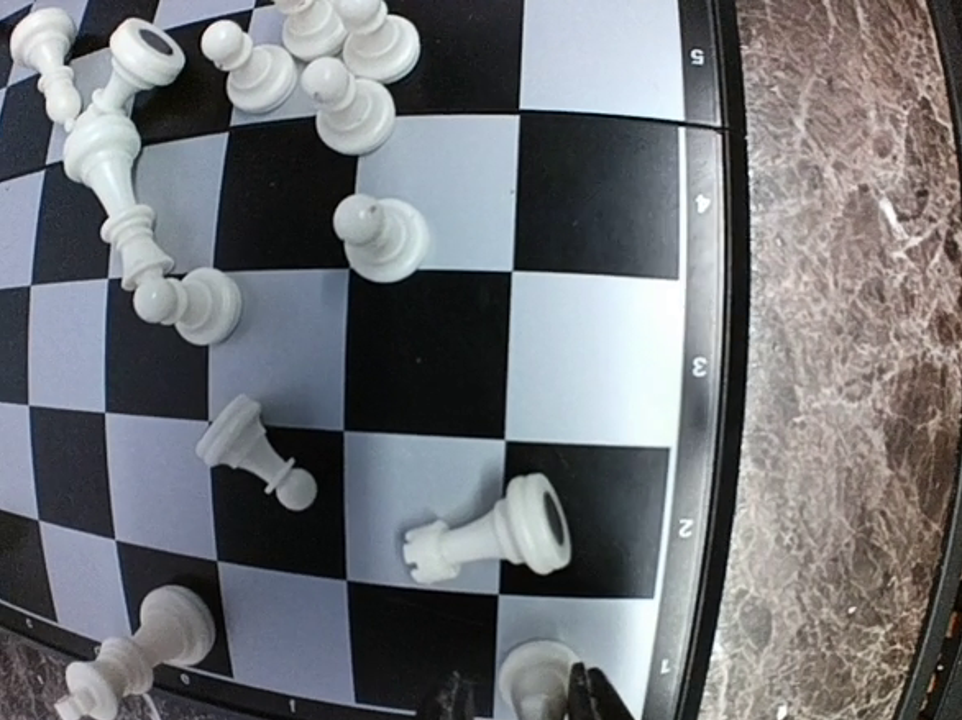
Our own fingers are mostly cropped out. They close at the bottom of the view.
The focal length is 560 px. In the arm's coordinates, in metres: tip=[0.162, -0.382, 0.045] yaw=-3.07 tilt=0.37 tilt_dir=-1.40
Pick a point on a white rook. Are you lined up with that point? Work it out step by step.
White rook: at (490, 533)
Going straight down, the gripper lands at: (521, 694)
Gap right in the image: about -0.005 m
Gap up in the image: about 0.030 m
Image right, in the arm's axes = (cos(yaw), sin(yaw)) = (cos(-3.07), sin(-3.07)) = (-0.997, -0.072)
Image up, in the arm's axes = (-sin(yaw), cos(yaw)) = (0.072, -0.997)
Move = gap right * image right + gap up * image up = -0.005 * (-0.997, -0.072) + 0.030 * (0.072, -0.997) = (0.007, -0.030) m
New position = tip + move = (0.162, -0.382) + (0.007, -0.030) = (0.169, -0.412) m
Distance to move = sqrt(0.007^2 + (-0.030)^2) = 0.031 m
Lined up (within 0.02 m)? 0.031 >= 0.02, so no
